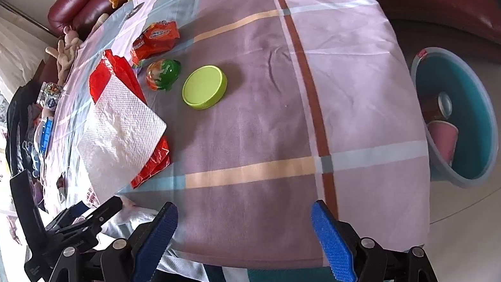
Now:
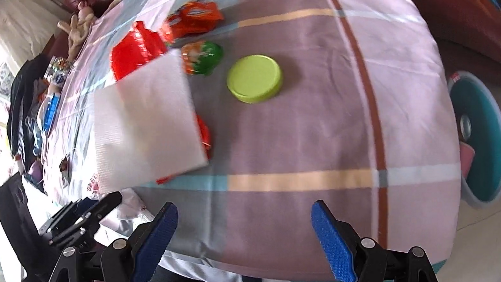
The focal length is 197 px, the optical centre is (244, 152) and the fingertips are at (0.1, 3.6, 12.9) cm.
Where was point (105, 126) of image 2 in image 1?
[87, 142]
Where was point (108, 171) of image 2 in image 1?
[92, 179]
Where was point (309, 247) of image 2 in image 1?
[256, 236]
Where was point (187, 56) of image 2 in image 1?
[150, 75]
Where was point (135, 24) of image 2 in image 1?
[104, 53]
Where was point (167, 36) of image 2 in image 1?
[134, 58]
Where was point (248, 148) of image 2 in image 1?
[200, 149]
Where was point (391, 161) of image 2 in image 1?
[335, 146]
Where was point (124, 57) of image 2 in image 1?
[98, 82]
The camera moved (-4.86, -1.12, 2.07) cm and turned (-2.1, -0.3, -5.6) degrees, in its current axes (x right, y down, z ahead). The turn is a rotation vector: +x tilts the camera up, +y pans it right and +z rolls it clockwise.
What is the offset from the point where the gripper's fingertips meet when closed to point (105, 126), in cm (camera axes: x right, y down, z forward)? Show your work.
Match in image 1: (87, 142)
Lens distortion: too large to triangulate
Depth: about 17.3 cm
Right of the camera: about -15.1 cm
Down from the camera: about -2.8 cm
Offset = (right, down, depth) - fingertips = (-15.1, -2.8, 17.3) - (0.1, 3.6, 12.9) = (-15.2, -6.4, 4.4) cm
Would the fingertips close on that exact spot? no
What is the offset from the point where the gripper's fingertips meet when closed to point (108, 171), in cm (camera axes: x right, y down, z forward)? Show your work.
Match in image 1: (92, 179)
Lens distortion: too large to triangulate
Depth: about 17.3 cm
Right of the camera: about -14.6 cm
Down from the camera: about 1.9 cm
Offset = (right, down, depth) - fingertips = (-14.6, 1.9, 17.3) - (0.1, 3.6, 12.9) = (-14.7, -1.7, 4.4) cm
Would the fingertips close on that exact spot? no
